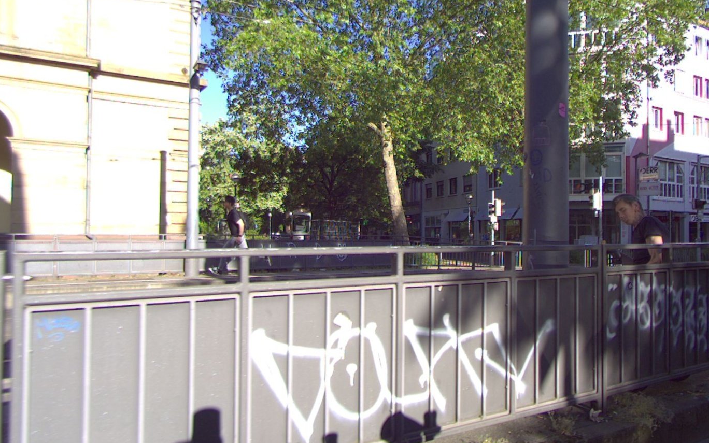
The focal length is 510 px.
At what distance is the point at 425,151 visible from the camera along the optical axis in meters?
52.1

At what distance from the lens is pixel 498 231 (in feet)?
124

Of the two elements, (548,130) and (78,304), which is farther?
(78,304)

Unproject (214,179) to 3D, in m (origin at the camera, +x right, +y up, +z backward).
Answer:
(-18.51, 5.37, -68.62)

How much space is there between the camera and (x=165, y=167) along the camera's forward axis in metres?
17.6

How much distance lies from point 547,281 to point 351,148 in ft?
94.7

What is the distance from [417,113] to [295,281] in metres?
12.7

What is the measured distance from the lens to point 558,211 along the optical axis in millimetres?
3009

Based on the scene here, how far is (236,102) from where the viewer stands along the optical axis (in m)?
25.2

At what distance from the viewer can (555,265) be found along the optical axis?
2794 mm

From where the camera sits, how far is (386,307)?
335 inches

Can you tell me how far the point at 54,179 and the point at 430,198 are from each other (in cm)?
3795

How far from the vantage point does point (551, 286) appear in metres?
2.76

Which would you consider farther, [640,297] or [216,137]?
[216,137]

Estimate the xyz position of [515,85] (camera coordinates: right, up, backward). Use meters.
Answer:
(0.98, 0.80, -3.08)

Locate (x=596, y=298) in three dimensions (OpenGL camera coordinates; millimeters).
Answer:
(1404, -432, -2912)

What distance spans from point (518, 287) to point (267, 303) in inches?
270

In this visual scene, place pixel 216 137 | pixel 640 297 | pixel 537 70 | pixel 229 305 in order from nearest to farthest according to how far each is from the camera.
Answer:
pixel 537 70, pixel 640 297, pixel 229 305, pixel 216 137

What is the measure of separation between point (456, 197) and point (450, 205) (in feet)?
4.75

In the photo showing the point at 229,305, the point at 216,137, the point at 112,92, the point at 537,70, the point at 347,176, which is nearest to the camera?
the point at 537,70

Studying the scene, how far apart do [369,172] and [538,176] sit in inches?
1183

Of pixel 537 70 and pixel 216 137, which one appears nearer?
pixel 537 70

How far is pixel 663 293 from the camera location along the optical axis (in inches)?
130
